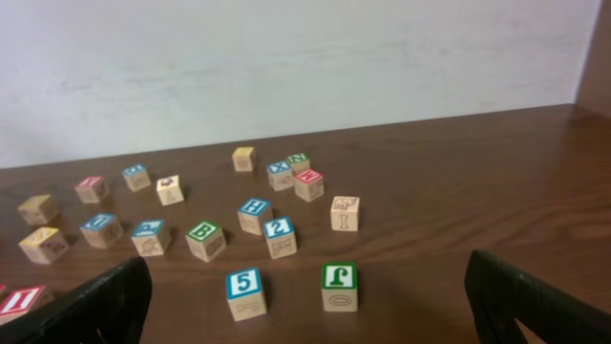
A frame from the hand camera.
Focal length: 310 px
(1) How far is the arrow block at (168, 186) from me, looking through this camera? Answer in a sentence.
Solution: The arrow block at (168, 186) has a depth from the camera of 44.0 cm.
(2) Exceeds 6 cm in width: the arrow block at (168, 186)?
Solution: No.
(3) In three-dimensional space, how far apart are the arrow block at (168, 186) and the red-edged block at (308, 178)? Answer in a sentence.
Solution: The distance of the arrow block at (168, 186) from the red-edged block at (308, 178) is about 20.1 cm.
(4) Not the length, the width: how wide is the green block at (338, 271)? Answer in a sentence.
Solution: The estimated width of the green block at (338, 271) is 3.0 cm.
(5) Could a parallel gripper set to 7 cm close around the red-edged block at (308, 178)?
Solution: Yes.
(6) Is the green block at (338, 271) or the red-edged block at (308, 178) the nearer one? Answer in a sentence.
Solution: Between the green block at (338, 271) and the red-edged block at (308, 178), the lens is nearest to the green block.
